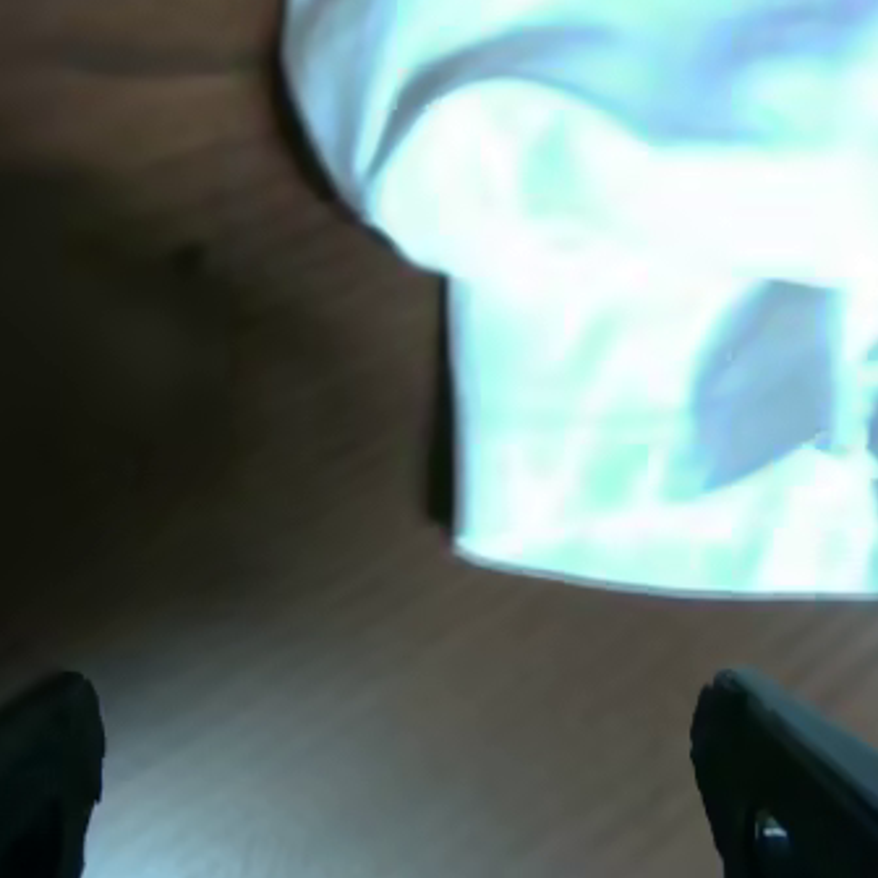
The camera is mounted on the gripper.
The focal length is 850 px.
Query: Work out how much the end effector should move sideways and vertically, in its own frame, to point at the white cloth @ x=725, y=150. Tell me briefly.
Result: Go 6.1 cm right and 4.7 cm up.
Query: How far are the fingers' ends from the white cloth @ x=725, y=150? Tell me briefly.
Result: Approximately 12.1 cm.
